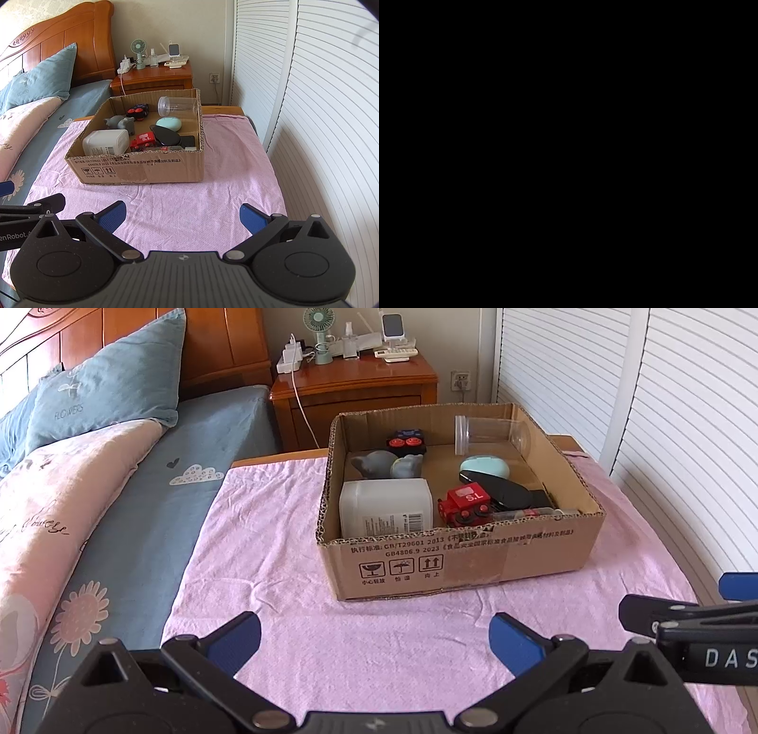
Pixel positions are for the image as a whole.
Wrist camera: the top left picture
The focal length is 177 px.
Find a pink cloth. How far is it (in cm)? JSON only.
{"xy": [185, 201], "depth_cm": 28.8}
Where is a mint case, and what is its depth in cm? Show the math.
Position in the image: (169, 124)
Edge pixels: (159, 119), (181, 126)
Apparent size = sqrt((181 - 159)**2 + (126 - 119)**2) = 23 px
Physical size ~ 5.3 cm
Distance from the camera = focal length * physical size / apparent size = 177 * 5.3 / 23 = 40.8 cm
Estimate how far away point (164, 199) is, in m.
0.294
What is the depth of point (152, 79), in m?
0.878
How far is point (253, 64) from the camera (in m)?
0.785
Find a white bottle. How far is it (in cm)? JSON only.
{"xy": [106, 143], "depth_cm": 30.8}
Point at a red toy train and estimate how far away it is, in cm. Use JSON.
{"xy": [143, 141], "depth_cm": 33.0}
